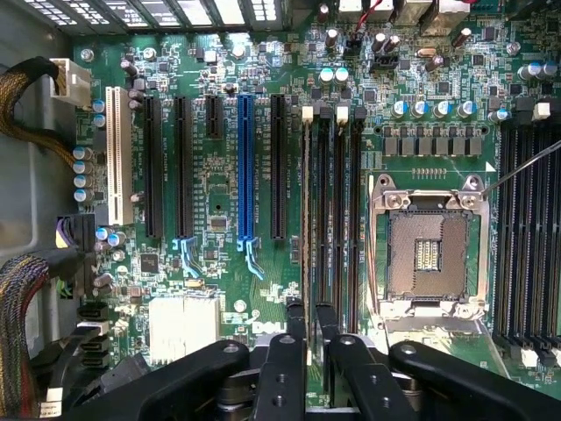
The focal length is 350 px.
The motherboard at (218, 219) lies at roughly 0.23 metres from the camera.
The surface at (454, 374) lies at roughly 0.09 metres from the camera.
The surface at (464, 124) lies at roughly 0.22 metres from the camera.
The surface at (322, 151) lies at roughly 0.22 metres from the camera.
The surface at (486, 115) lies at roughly 0.21 metres from the camera.
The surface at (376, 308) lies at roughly 0.22 metres from the camera.
